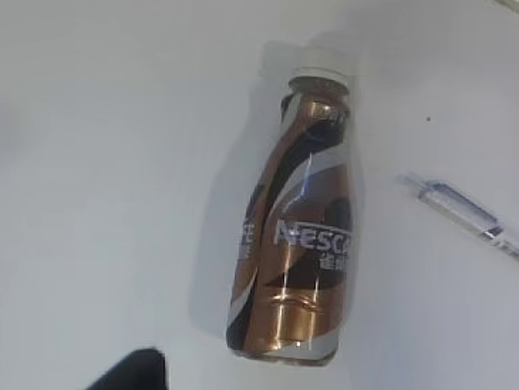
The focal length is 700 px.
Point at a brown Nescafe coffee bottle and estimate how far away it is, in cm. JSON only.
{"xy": [297, 225], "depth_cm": 34.0}
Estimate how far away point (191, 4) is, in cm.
39.5
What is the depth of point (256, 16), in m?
0.400
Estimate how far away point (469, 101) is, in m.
0.418
